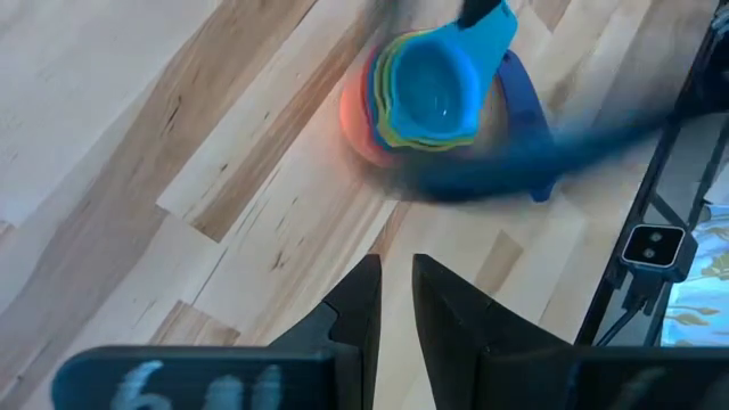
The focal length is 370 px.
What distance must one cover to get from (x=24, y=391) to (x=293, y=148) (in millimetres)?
198

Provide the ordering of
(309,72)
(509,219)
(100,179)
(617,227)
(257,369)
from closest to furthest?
1. (257,369)
2. (100,179)
3. (309,72)
4. (509,219)
5. (617,227)

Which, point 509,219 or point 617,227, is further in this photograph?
point 617,227

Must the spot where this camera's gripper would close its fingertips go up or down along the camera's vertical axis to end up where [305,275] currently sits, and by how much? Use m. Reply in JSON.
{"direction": "down", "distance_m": 0.026}

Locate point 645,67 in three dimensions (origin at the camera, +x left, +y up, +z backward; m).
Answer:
(-0.304, 0.153, -0.398)

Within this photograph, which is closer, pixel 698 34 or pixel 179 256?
pixel 179 256

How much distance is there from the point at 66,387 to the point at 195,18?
25.0cm

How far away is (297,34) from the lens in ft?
0.834

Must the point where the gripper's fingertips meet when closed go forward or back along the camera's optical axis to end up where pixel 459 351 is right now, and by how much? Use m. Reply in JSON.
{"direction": "back", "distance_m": 0.041}

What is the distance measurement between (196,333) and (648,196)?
449mm

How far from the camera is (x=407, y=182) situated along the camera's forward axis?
0.284 metres

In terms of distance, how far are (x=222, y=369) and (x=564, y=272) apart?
370 mm

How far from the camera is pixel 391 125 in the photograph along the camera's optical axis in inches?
8.03

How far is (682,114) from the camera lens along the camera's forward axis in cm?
42.1

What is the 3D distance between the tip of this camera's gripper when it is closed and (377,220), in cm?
16.4

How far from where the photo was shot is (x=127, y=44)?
8.46 inches

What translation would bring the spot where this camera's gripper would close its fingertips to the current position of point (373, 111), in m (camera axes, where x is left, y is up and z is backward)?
(0.007, 0.074, -0.099)

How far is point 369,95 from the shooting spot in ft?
0.685

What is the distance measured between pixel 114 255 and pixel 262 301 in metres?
0.089

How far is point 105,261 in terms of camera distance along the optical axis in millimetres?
208

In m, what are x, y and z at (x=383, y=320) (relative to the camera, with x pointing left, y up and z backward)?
(-0.012, -0.083, -0.273)

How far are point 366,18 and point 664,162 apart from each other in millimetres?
368

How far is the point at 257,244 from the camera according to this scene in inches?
9.46

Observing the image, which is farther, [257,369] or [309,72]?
[309,72]

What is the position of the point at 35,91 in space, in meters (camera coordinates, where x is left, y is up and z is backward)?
(0.180, 0.063, -0.198)

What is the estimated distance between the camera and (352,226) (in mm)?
266

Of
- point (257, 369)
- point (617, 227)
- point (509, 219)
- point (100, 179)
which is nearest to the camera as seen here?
point (257, 369)
